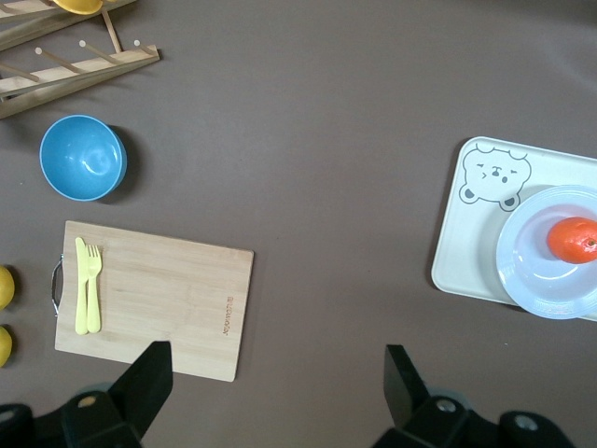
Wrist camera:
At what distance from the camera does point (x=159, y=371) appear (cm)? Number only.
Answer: 14
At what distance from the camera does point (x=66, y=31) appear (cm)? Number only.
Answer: 60
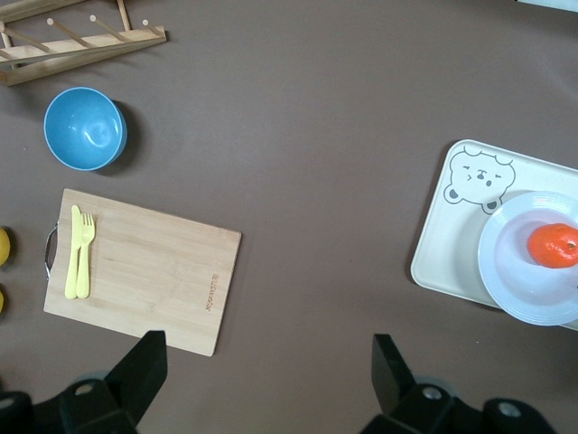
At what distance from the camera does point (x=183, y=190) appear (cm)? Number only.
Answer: 63
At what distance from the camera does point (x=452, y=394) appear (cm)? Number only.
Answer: 64
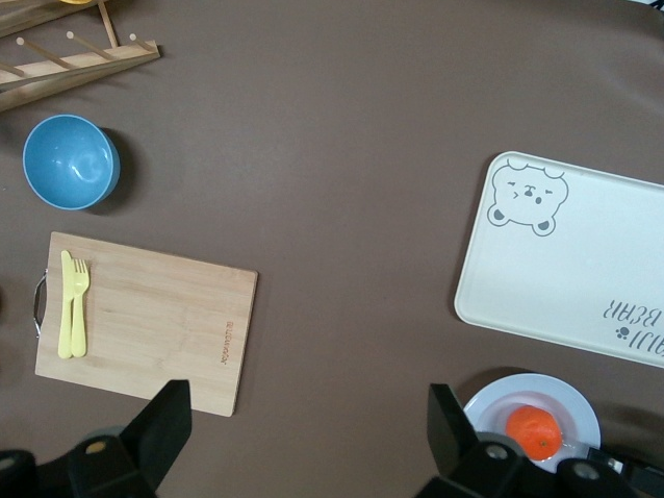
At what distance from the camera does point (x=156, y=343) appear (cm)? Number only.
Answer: 64
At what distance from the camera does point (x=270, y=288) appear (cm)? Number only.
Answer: 63
